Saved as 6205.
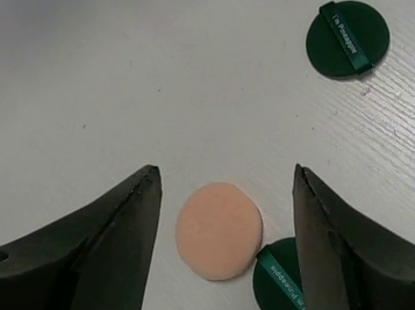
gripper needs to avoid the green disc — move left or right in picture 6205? left
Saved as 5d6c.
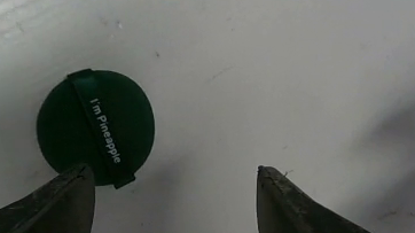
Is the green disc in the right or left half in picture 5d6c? left
